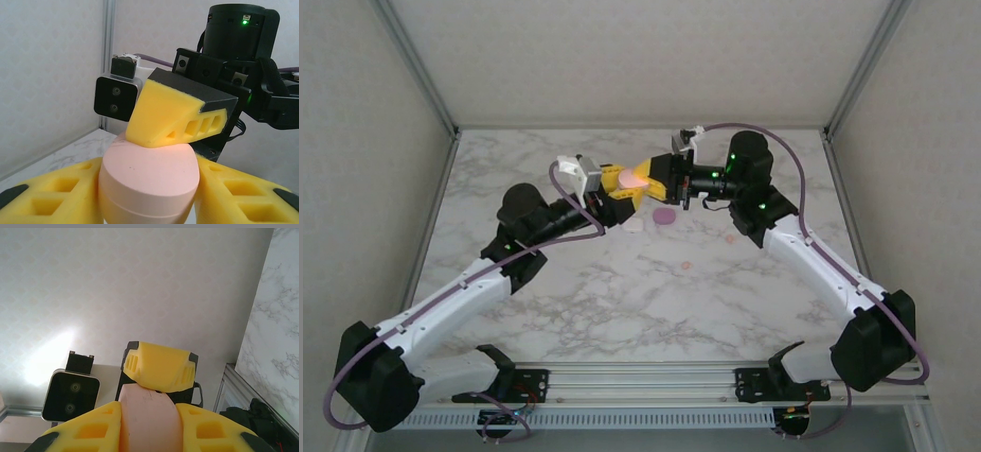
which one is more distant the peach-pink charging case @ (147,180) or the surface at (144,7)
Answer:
the surface at (144,7)
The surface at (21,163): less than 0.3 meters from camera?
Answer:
no
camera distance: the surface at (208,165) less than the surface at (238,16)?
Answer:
yes
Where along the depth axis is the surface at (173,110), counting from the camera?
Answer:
0.088 meters
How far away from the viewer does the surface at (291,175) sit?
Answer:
0.633 meters
